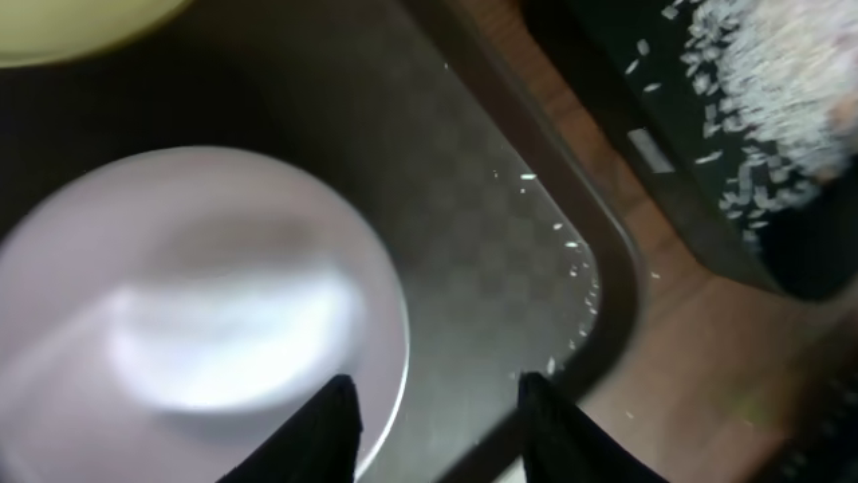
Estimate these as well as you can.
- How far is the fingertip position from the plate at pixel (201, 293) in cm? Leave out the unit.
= 10.5
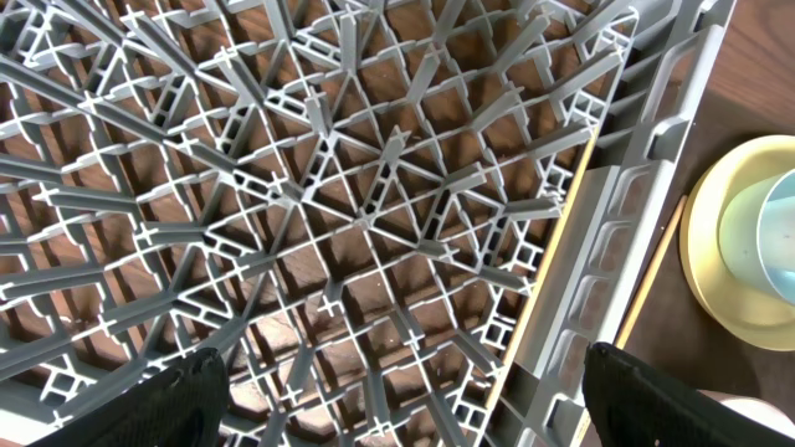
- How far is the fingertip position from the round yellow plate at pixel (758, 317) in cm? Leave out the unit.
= 41.2
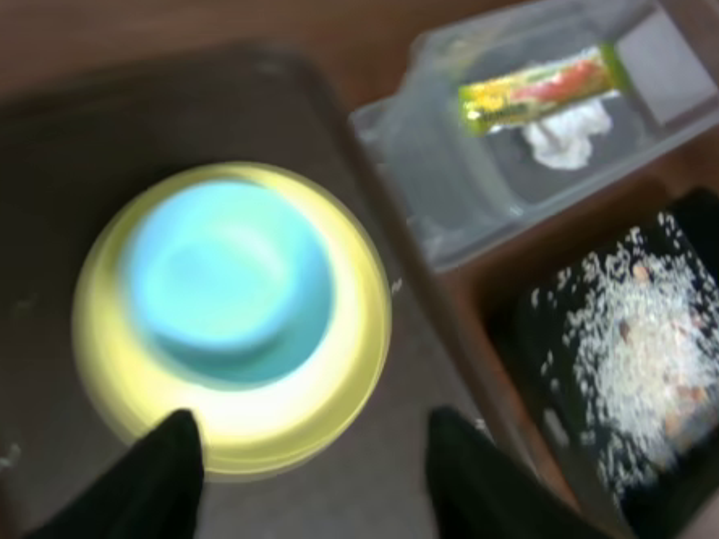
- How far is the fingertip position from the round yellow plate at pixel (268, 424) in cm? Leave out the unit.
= 23.4
